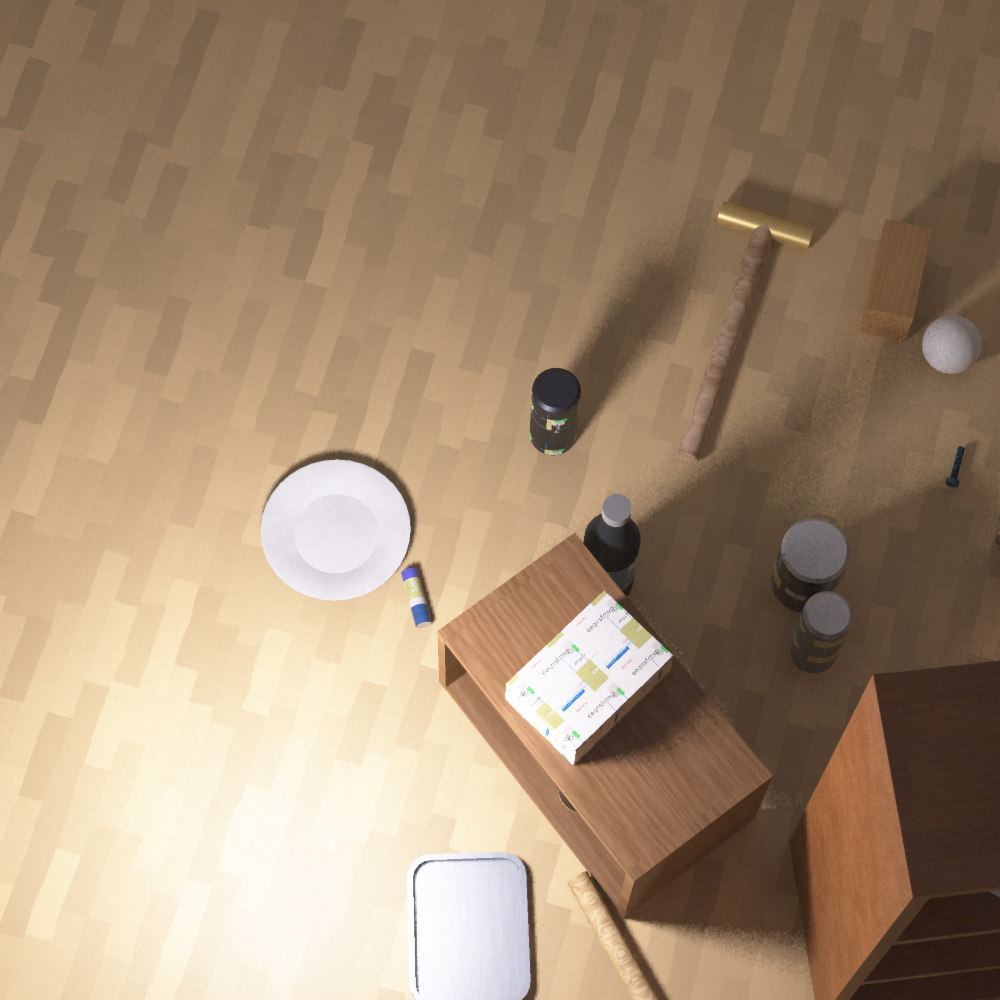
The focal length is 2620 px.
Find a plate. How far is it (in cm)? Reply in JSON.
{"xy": [335, 530], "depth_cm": 291.6}
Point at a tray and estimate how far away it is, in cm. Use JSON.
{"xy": [468, 927], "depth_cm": 276.3}
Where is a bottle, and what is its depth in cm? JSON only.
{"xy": [615, 541], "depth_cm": 273.4}
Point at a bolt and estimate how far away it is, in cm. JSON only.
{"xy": [955, 470], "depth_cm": 294.3}
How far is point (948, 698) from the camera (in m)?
2.216
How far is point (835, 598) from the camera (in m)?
2.758
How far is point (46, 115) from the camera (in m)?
3.100
